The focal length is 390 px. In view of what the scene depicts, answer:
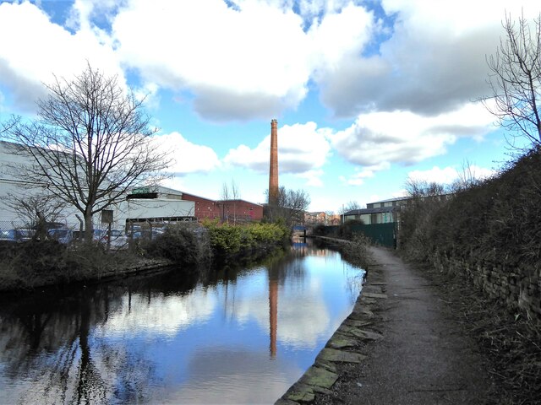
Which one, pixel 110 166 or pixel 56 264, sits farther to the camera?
pixel 110 166

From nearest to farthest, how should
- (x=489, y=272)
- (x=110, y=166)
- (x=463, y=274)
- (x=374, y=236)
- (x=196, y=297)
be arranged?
(x=489, y=272) < (x=463, y=274) < (x=196, y=297) < (x=110, y=166) < (x=374, y=236)

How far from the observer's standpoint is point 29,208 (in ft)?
43.5

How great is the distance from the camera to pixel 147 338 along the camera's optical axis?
7738 mm

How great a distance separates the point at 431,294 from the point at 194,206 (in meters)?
58.1

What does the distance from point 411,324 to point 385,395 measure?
3181 millimetres

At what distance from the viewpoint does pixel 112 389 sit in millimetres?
5266

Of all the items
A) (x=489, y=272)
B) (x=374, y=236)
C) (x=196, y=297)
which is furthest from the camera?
(x=374, y=236)

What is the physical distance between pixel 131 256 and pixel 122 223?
21657 mm

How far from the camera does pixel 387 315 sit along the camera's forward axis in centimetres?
791

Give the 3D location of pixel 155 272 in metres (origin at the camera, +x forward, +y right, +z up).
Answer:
(18.69, -5.51, -3.40)

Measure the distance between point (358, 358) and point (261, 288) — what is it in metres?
9.07

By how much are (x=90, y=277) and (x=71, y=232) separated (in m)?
1.84

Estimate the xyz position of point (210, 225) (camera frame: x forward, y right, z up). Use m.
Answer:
(25.34, -3.89, -1.52)

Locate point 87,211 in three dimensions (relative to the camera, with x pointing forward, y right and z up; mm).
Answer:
(17688, -8334, -404)

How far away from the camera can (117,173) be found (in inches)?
745

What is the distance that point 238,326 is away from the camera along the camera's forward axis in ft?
28.7

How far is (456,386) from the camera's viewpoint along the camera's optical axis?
14.3 feet

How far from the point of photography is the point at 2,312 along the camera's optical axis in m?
9.76

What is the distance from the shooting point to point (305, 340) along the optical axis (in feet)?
25.1

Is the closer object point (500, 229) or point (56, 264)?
point (500, 229)

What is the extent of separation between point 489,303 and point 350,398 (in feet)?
14.3
